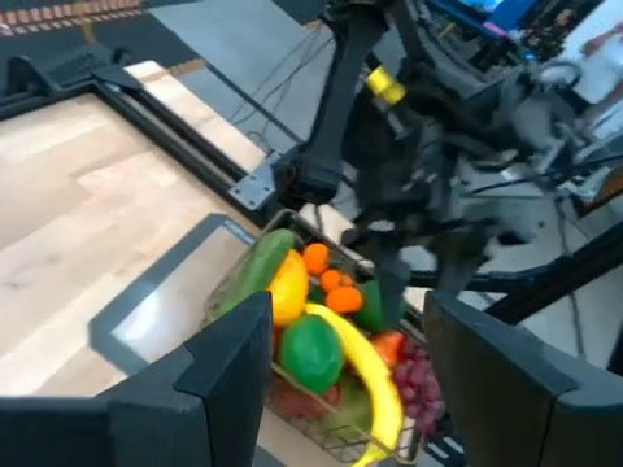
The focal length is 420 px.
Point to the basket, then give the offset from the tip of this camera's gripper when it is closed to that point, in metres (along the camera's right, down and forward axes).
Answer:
[278, 397], offset (-0.048, 0.173, 0.383)

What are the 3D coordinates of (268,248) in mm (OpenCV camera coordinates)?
(-51, 18, 492)

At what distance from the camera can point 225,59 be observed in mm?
2627

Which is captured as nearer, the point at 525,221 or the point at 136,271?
the point at 525,221

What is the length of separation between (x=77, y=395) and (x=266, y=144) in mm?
2032

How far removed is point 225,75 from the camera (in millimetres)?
2510

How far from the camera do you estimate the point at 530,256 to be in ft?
10.752

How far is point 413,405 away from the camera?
1.478 feet

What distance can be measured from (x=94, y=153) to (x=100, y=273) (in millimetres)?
202

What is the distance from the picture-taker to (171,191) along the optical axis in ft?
2.116

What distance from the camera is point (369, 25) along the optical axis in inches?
23.83

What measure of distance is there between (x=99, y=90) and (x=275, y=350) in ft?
1.670

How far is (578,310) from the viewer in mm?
3216

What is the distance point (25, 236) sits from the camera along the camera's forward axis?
0.483 m

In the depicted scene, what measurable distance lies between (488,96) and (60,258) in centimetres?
48.9

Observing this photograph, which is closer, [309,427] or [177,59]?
[309,427]

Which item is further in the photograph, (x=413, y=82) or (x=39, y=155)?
(x=39, y=155)

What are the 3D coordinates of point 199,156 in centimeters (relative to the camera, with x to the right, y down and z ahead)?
(-18.9, -13.0, 70.8)
